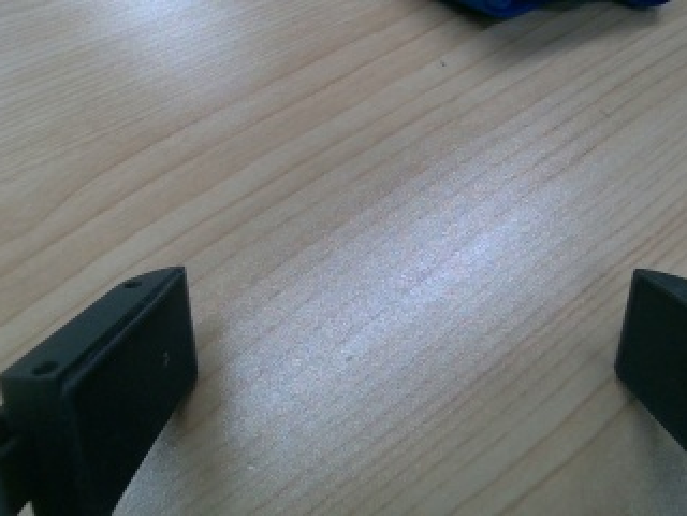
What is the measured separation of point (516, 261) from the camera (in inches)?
4.26

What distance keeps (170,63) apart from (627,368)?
14.7cm

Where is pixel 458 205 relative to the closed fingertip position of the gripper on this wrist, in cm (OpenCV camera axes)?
(1.4, -2.1, 0.3)

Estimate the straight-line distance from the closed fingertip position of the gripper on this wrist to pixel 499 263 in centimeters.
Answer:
2.3

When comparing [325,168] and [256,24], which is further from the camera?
[256,24]

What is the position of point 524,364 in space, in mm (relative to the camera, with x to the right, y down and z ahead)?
(38, 22, 97)

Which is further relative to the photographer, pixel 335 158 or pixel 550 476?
pixel 335 158

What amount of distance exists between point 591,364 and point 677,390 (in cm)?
2.5

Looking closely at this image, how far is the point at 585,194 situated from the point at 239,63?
4.20 inches

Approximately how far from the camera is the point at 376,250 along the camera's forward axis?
0.111 metres

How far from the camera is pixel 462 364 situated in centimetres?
9.8

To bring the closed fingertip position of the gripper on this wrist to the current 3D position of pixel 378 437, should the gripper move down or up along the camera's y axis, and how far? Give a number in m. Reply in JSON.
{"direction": "down", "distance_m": 0.028}

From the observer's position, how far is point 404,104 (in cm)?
13.3

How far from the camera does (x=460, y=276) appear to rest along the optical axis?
0.107 meters

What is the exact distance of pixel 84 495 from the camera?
59mm

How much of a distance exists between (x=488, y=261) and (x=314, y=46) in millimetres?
88

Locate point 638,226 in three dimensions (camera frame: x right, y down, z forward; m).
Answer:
(0.073, -0.008, 0.111)

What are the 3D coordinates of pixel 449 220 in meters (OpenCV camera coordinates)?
(0.026, -0.009, 0.114)

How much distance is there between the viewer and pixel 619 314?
0.331 ft

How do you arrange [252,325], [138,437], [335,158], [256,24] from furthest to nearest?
1. [256,24]
2. [335,158]
3. [252,325]
4. [138,437]

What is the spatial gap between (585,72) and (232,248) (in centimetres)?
11.5

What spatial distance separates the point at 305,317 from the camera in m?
0.104

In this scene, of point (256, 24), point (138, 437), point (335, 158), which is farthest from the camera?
point (256, 24)

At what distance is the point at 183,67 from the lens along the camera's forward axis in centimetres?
14.4

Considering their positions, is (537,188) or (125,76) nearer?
(537,188)

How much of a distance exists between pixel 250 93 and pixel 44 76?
64 mm

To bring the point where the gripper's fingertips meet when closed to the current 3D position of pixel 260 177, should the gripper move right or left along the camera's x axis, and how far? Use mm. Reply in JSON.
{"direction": "left", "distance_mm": 36}
